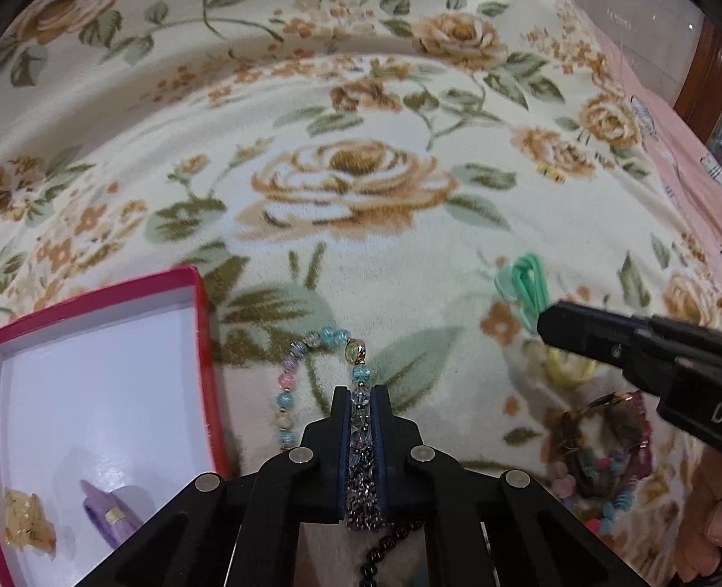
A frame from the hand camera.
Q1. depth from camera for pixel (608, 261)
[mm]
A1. Maybe 199 mm.

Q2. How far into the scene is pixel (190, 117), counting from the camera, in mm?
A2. Depth: 252 mm.

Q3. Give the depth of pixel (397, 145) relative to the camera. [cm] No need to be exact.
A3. Somewhere near 24 cm.

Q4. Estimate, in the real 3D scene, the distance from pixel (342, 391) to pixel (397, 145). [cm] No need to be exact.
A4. It's about 22 cm.

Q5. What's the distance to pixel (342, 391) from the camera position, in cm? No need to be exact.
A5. Approximately 11 cm.

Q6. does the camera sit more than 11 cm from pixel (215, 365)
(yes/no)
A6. Yes.

